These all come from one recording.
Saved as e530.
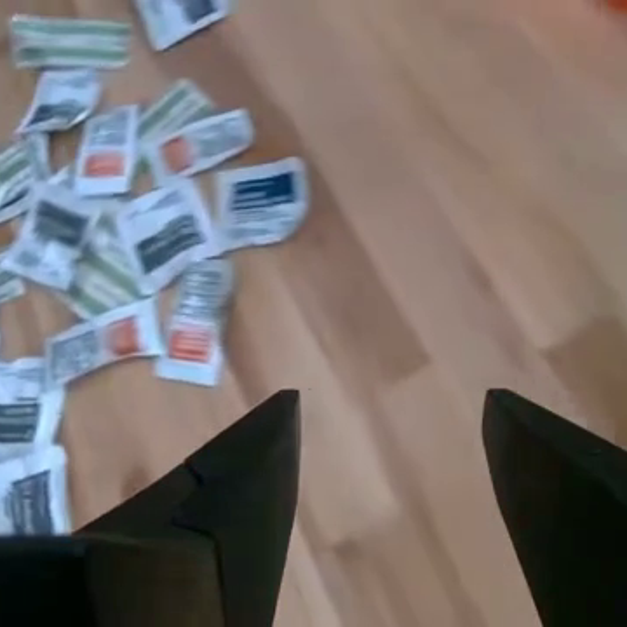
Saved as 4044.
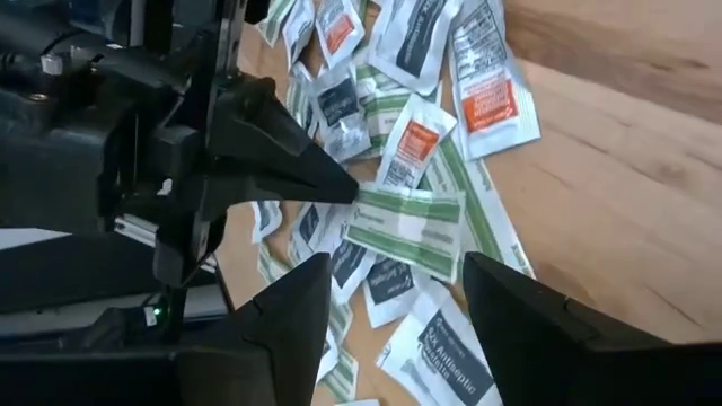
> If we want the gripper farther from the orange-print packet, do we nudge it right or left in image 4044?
left
